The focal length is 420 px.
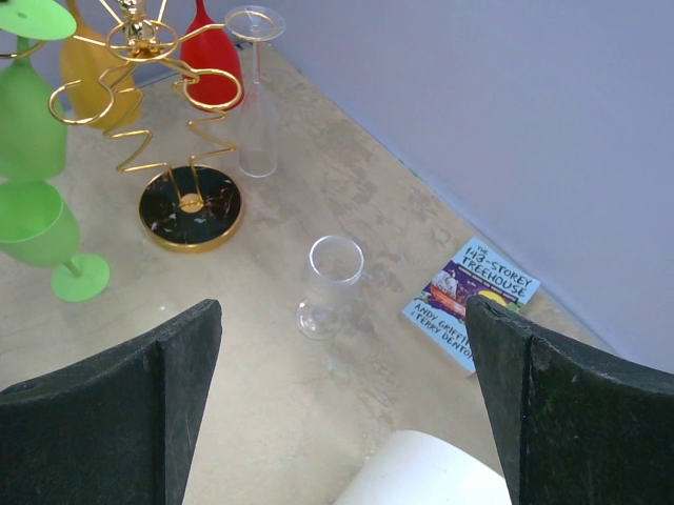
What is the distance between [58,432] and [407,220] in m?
0.67

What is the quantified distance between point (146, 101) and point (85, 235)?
0.29m

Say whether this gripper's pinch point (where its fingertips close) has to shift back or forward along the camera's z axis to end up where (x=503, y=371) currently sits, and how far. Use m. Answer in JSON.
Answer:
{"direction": "back", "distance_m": 0.035}

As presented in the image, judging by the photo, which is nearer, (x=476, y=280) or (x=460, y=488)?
(x=460, y=488)

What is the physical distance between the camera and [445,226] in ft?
2.34

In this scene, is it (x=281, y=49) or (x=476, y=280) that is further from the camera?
(x=281, y=49)

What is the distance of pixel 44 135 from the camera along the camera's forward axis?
0.43 m

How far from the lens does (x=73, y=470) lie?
0.228ft

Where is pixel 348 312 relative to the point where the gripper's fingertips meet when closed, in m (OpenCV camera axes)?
(0.007, 0.065, 0.460)

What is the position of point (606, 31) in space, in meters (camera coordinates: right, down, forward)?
(0.286, -0.248, 0.445)

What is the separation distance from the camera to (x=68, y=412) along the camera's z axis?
2.68 inches

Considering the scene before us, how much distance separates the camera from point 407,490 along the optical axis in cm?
31.5

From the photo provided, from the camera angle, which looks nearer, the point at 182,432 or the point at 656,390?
the point at 656,390

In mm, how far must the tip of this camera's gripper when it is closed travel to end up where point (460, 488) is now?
233

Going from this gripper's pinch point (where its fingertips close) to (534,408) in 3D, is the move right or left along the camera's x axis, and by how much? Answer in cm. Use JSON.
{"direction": "right", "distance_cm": 4.6}

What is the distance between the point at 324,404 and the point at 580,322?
1.421ft

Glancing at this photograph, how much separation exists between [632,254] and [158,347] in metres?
0.63

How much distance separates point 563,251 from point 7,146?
2.362ft

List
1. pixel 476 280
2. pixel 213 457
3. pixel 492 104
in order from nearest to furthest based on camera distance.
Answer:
1. pixel 213 457
2. pixel 492 104
3. pixel 476 280

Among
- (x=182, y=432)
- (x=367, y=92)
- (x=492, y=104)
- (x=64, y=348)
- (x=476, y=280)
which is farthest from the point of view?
(x=367, y=92)

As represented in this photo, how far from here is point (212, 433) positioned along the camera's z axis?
19.88 inches

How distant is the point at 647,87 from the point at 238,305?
0.56 metres

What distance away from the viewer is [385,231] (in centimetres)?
69.0

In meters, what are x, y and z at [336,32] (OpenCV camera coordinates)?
(-0.014, -0.406, 0.736)

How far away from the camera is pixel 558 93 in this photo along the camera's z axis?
0.51 meters

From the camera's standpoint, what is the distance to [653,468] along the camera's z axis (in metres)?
0.06

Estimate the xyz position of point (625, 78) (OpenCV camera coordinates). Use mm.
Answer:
(313, -200, 454)
